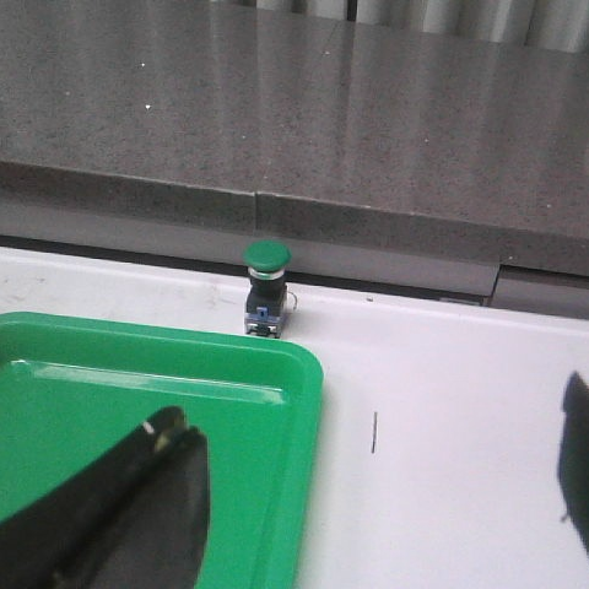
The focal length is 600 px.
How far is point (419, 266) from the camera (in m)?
0.568
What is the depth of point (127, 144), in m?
0.567
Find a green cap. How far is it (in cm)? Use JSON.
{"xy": [265, 257], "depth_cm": 48.1}
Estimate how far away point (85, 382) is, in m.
0.451
